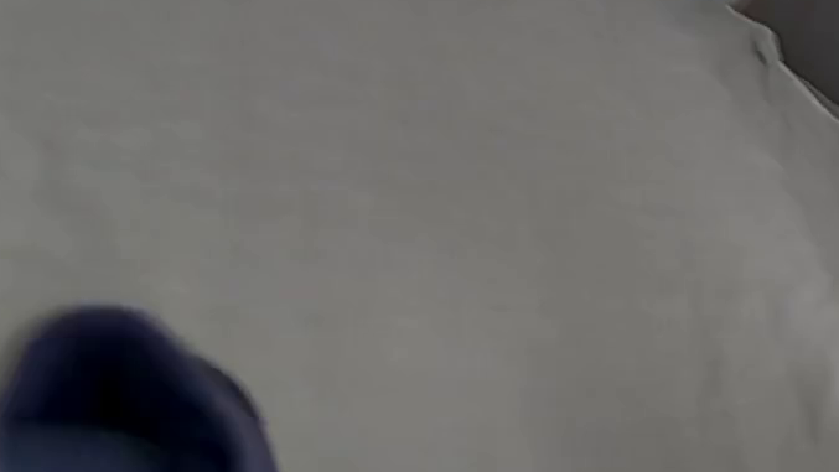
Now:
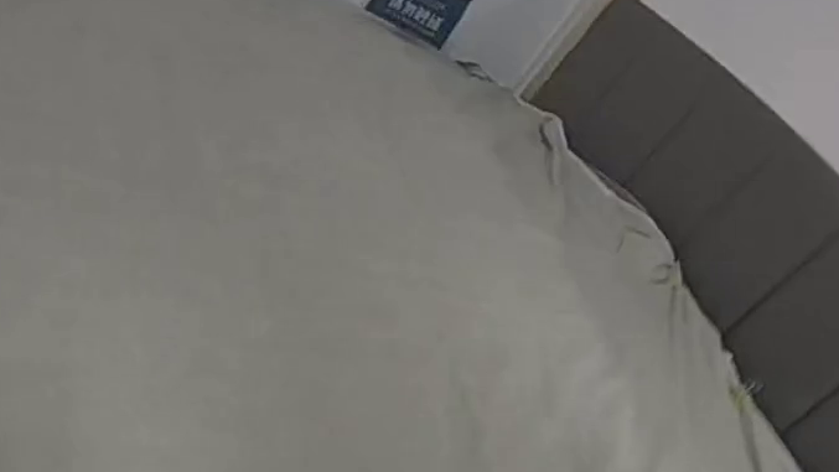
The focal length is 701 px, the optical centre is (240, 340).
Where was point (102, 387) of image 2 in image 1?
[408, 319]
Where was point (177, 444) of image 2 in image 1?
[474, 369]
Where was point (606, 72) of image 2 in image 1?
out of view
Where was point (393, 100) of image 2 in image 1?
[616, 21]
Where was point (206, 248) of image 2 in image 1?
[477, 184]
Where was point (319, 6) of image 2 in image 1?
out of view
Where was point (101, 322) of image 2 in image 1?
[400, 260]
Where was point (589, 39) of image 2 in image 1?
out of view
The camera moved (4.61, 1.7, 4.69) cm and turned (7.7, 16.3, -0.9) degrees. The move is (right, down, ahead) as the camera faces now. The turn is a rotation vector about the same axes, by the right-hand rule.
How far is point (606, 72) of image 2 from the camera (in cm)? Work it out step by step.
Same point in image 1: out of view, so can't triangulate
Depth: about 105.6 cm
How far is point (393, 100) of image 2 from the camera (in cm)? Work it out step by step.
Same point in image 1: (616, 21)
Lens distortion: too large to triangulate
Depth: about 78.2 cm
